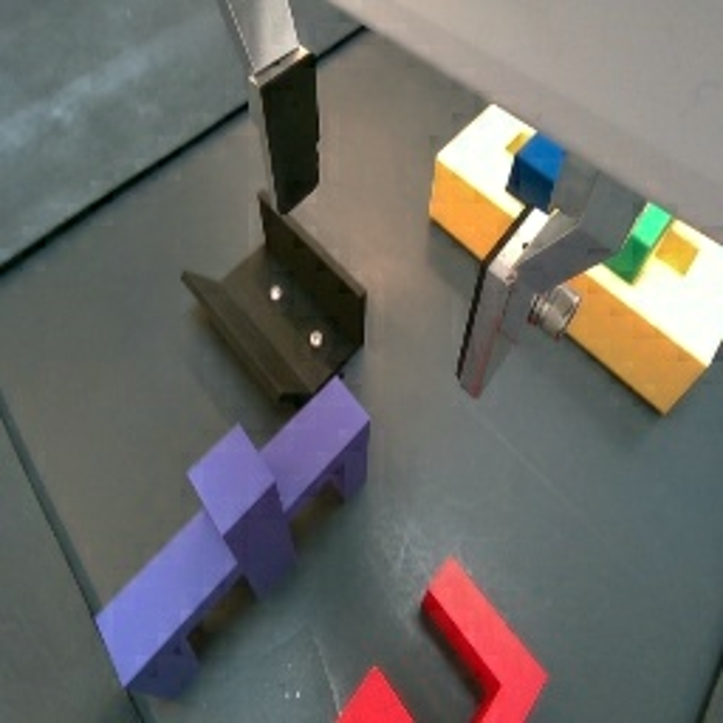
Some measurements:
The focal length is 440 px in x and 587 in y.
Relative to the camera, the fixture at (x=283, y=306) sits at a depth of 36.9 centimetres.
Comparing point (x=125, y=40) with the board at (x=478, y=199), the nearer to the camera is the board at (x=478, y=199).
Along the camera's viewing axis, point (x=532, y=365) is 35.3 centimetres out.
Of the two, point (x=453, y=552) and point (x=264, y=128), the farther is point (x=453, y=552).
